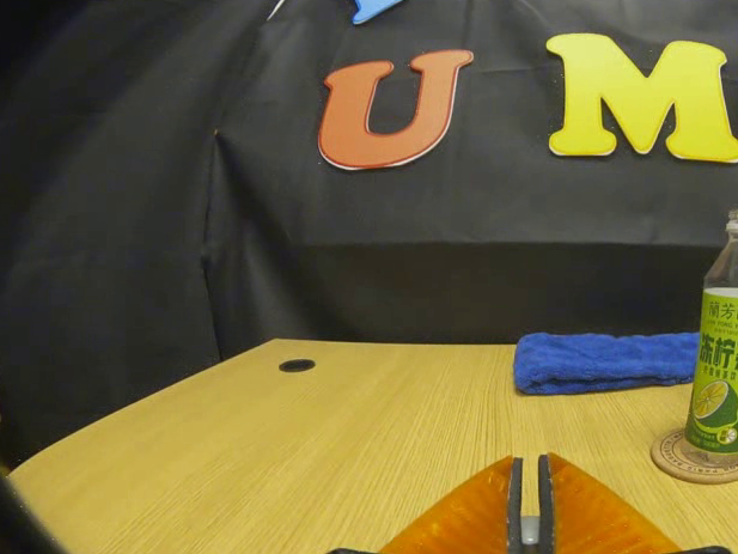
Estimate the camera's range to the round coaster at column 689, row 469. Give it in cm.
About 15.5 centimeters.

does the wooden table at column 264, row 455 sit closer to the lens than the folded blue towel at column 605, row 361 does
Yes.

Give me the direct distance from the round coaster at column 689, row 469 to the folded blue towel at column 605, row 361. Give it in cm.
About 19.9 centimeters.

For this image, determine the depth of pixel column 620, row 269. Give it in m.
About 0.466 meters.

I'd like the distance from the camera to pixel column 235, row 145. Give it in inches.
About 31.1 inches.

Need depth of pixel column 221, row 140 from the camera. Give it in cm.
About 80.2 centimeters.

